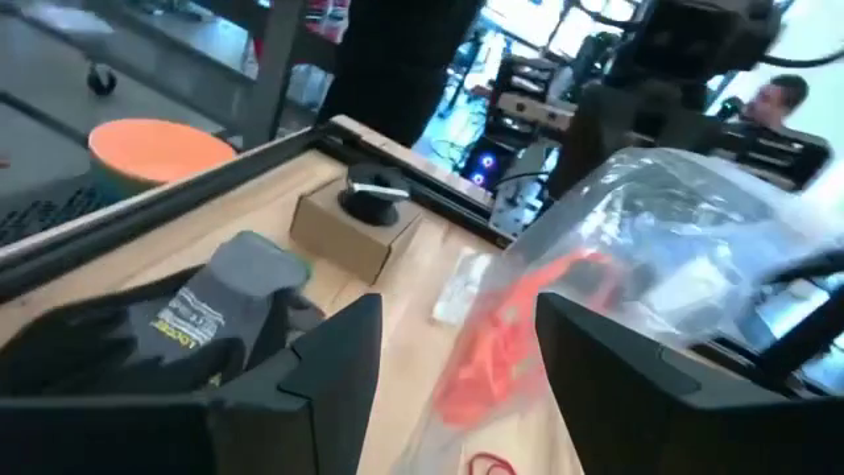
how far left or right do the fingers have to go to be in line with the small cardboard box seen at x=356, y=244
(A) 7.9 cm to the right (B) 7.9 cm to the left
(B)

What distance separates the small cardboard box from the camera?
(A) 348.4 cm (B) 85.3 cm (C) 172.4 cm (D) 42.2 cm
(D)

